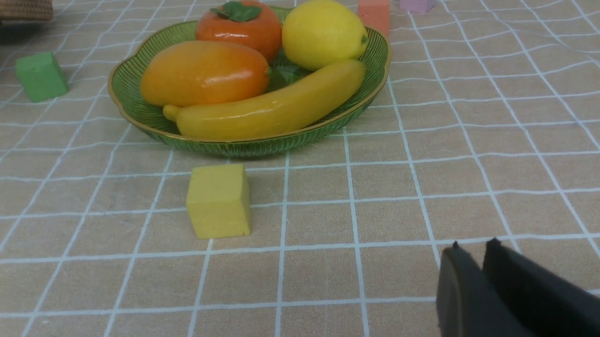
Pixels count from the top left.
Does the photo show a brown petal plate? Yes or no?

No

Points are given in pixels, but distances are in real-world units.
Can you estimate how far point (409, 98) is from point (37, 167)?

13.0 in

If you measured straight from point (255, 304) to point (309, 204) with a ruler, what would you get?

3.3 in

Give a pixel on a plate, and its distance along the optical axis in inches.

(140, 109), 14.1 in

